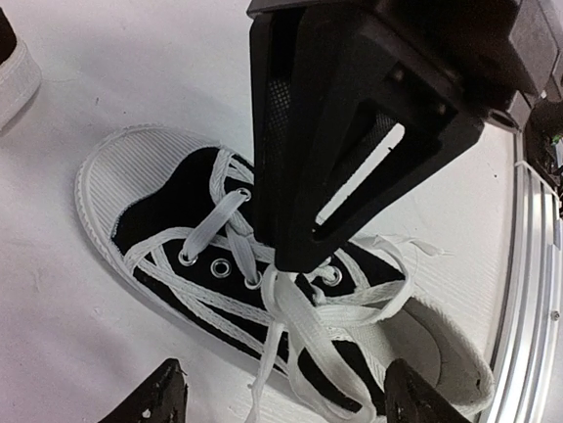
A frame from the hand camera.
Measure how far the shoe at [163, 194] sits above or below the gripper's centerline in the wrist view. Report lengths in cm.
In the gripper frame, the vertical correction needed to align with the shoe at [163, 194] is 2.6cm up.
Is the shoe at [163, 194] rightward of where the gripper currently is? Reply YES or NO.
NO
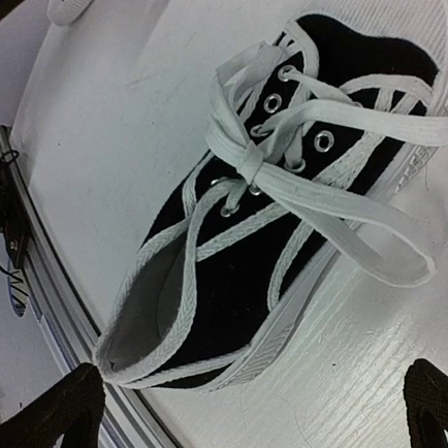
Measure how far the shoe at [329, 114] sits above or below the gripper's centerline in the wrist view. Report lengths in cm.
In the gripper frame, the vertical correction needed to align with the shoe at [329, 114] is 6.2cm up.
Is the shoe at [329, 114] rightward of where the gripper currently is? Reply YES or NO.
YES
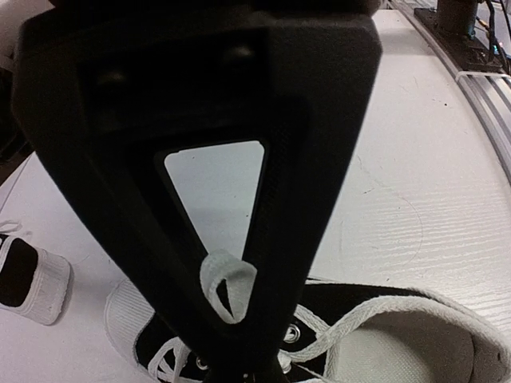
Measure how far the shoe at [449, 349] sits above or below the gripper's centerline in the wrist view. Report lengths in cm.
In the gripper frame, the vertical correction needed to align with the shoe at [449, 349] is 3.2cm down.
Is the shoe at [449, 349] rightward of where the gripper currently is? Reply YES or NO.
YES
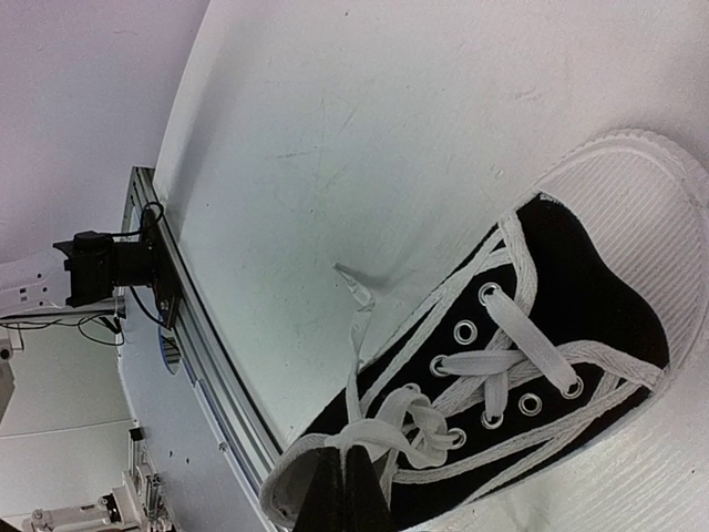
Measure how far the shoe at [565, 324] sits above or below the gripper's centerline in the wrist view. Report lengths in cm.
In the gripper frame, the vertical correction needed to align with the shoe at [565, 324] is 2.2cm up.
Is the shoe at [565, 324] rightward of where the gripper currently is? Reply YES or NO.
YES
